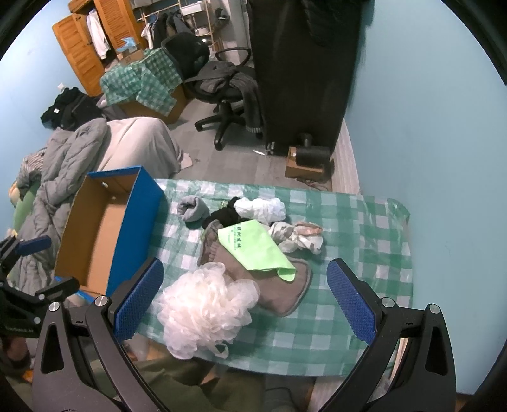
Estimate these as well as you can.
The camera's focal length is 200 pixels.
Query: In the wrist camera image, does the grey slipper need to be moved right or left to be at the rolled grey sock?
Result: left
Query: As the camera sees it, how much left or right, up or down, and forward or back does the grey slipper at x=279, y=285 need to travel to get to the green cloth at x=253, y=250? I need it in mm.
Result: left: 42; up: 60; forward: 7
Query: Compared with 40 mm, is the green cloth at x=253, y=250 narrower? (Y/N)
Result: N.
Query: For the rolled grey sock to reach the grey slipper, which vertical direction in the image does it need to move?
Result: down
